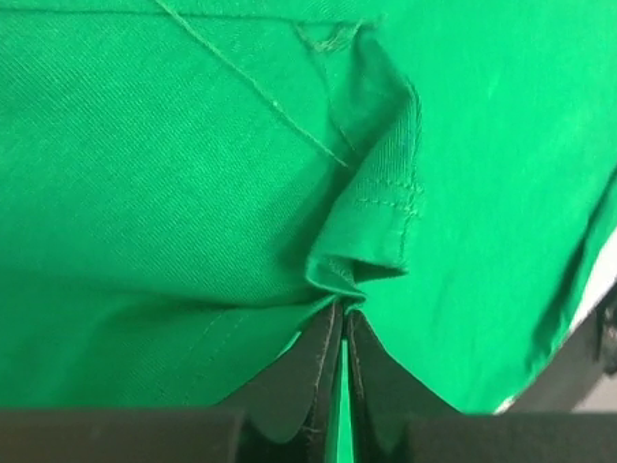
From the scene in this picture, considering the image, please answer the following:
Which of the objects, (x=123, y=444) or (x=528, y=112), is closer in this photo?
(x=123, y=444)

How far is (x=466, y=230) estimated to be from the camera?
25.2cm

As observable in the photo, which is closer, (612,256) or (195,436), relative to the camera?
(195,436)

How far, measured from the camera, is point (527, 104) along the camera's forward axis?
0.25m

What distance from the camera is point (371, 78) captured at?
17.9cm

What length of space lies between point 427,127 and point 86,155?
130 millimetres

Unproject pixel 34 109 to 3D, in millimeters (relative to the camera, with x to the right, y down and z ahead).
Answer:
(-58, -26, 118)

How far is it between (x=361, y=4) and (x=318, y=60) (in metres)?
0.02

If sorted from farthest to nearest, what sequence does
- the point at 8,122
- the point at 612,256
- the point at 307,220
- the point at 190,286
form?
the point at 612,256 > the point at 307,220 > the point at 190,286 > the point at 8,122

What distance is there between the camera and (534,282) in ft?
1.05

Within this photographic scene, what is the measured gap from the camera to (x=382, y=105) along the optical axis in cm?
18.3

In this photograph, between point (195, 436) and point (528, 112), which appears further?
point (528, 112)

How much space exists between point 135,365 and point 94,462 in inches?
4.76

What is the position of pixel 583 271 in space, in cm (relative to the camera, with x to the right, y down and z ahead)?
(18.6, 2.7, 34.8)

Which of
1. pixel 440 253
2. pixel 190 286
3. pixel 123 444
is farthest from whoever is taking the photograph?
pixel 440 253

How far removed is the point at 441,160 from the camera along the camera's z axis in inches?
8.74

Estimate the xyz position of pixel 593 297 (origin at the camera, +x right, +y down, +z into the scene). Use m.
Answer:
(0.223, 0.051, 0.401)

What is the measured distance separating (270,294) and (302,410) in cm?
9.0

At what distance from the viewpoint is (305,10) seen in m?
0.15

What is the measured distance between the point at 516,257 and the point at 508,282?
15 millimetres

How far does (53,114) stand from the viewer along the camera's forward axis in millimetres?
121

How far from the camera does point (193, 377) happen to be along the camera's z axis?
0.15 meters

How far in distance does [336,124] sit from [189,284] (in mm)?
69
